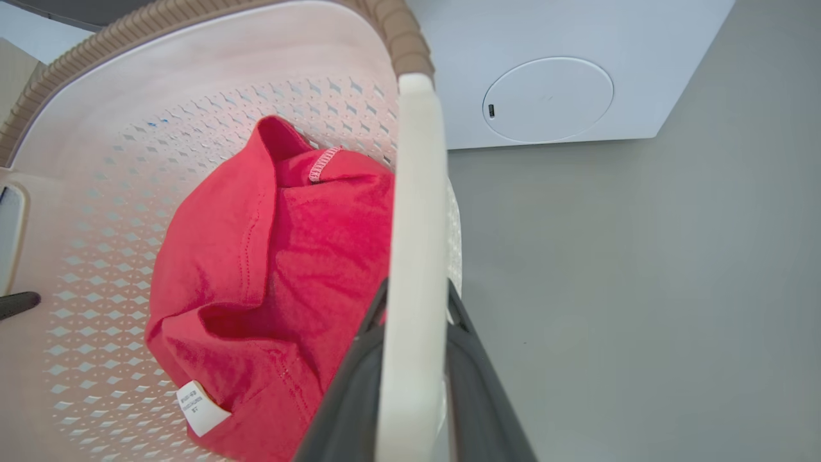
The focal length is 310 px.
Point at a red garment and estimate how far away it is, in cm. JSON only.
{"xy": [272, 265], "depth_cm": 15.8}
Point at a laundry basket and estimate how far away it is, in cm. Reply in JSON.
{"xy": [141, 110], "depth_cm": 16.6}
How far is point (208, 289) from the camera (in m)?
0.159
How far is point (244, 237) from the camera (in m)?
0.157
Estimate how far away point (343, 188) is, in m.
0.158
